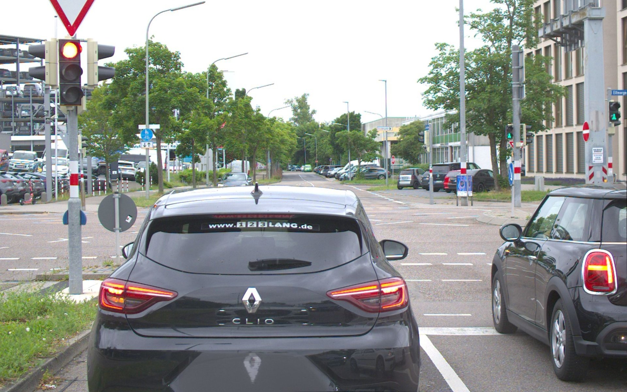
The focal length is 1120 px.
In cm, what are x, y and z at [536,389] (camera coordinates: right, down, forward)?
(160, 139, 797)

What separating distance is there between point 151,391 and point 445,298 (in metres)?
9.01

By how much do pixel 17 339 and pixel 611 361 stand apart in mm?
4623

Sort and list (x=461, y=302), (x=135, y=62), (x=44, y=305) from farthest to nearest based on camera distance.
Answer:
(x=135, y=62), (x=461, y=302), (x=44, y=305)

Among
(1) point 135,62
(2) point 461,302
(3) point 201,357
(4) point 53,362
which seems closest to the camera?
(3) point 201,357

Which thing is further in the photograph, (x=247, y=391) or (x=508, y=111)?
(x=508, y=111)

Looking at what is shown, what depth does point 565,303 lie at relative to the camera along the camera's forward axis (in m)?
8.21

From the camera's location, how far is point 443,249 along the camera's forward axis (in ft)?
70.7

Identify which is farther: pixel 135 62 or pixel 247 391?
pixel 135 62

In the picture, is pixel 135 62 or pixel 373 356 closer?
pixel 373 356

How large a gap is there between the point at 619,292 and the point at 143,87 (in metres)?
48.6

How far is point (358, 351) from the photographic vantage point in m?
5.39

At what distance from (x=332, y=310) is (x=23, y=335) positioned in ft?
15.3

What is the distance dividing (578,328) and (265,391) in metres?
3.17

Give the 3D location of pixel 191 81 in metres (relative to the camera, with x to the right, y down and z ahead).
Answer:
(-5.87, -5.36, 54.68)

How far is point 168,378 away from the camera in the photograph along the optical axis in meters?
5.35

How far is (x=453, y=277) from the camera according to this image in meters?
16.6

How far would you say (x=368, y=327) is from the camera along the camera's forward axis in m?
5.50

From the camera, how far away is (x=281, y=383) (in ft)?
17.5

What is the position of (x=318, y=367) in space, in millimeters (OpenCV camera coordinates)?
(32, 829, 5304)

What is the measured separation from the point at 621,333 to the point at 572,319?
431 millimetres

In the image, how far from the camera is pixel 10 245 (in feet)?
75.1

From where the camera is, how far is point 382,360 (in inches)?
211
